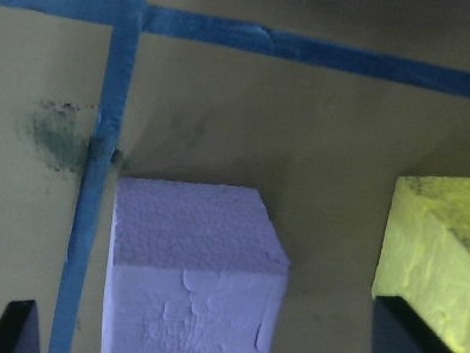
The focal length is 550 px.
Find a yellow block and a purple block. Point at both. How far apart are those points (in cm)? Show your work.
Yellow block: at (458, 237), depth ≈ 18.9 cm
Purple block: at (195, 281), depth ≈ 17.2 cm
Gap in the image plane ≈ 9.2 cm
Depth gap = 18.9 - 17.2 = 1.7 cm
Distance = √(gap in the image plane² + depth gap²) = √(9.2² + 1.7²) = 9.4 cm
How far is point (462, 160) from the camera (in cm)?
22.6
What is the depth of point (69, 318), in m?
0.25
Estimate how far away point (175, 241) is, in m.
0.18
